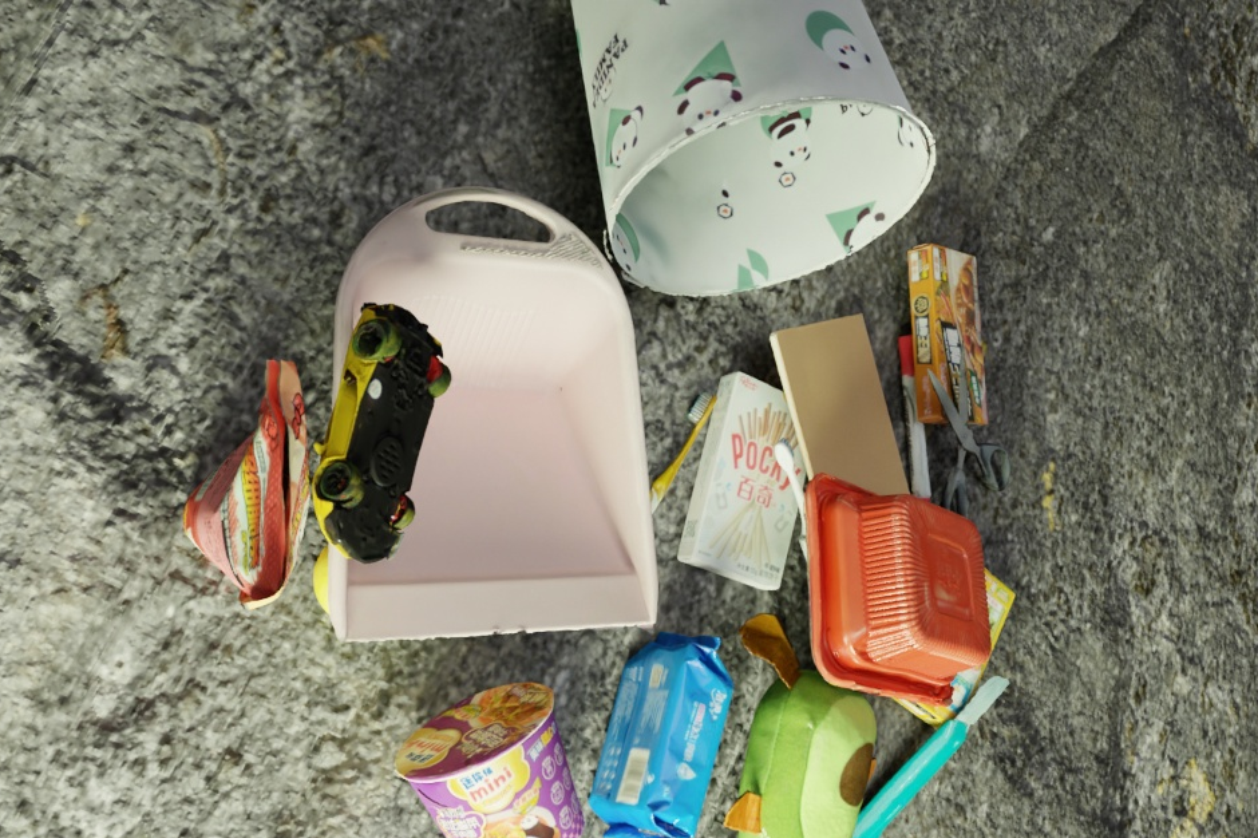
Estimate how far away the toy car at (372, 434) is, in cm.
71.4
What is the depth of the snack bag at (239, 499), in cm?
70.4
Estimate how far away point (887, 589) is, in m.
0.90
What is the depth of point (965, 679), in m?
1.03
